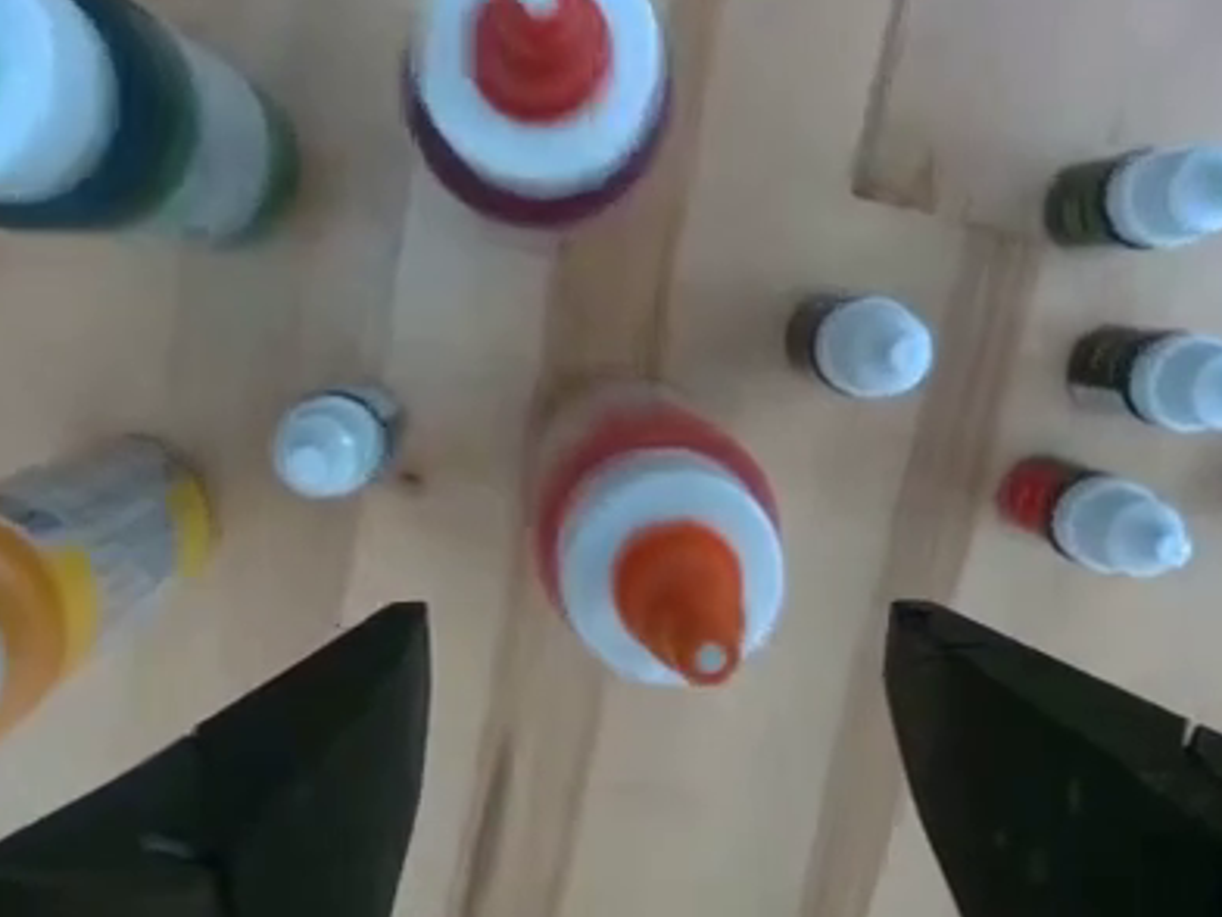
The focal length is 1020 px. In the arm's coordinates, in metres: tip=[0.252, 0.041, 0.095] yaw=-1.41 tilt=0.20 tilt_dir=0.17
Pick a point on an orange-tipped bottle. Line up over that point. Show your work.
Orange-tipped bottle: at (656, 503)
Going straight down, the gripper lands at: (679, 658)
Gap right in the image ≈ -0.003 m
Gap up in the image ≈ 0.016 m
Image right, in the arm's axes = (cos(yaw), sin(yaw)) = (cos(-1.41), sin(-1.41)) = (0.160, -0.987)
Image up, in the arm's axes = (-sin(yaw), cos(yaw)) = (0.987, 0.160)
Move = gap right × image right + gap up × image up = -0.003 × (0.160, -0.987) + 0.016 × (0.987, 0.160) = (0.015, 0.006) m
Goal = tip + move = (0.252, 0.041) + (0.015, 0.006) = (0.267, 0.047) m
Length of the move = √(0.015² + 0.006²) = 0.016 m
Already lined up (within 0.02 m)? 0.016 < 0.02, so yes
